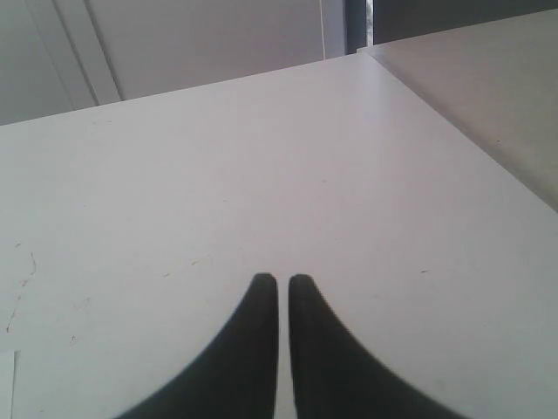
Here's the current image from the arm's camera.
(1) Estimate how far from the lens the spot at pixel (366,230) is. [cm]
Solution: 37.9 centimeters
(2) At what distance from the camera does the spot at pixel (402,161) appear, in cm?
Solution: 46.1 centimeters
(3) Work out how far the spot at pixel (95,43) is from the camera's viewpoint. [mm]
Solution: 1046 millimeters
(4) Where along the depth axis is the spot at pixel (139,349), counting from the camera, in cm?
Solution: 30.7 centimeters
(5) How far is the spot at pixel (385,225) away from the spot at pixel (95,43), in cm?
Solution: 93.8 centimeters
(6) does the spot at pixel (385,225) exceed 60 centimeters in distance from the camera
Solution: No
